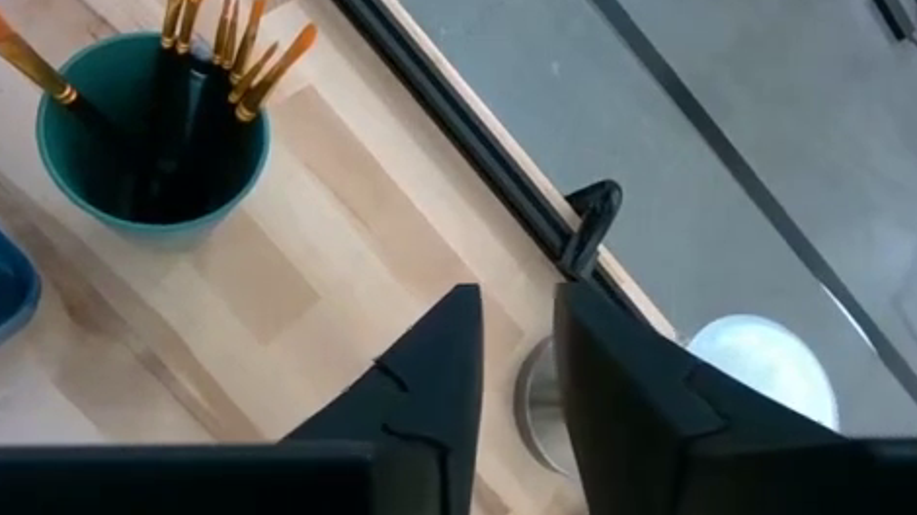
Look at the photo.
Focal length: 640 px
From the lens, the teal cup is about 0.27 m away.
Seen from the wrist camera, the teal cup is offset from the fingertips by 0.16 m to the left.
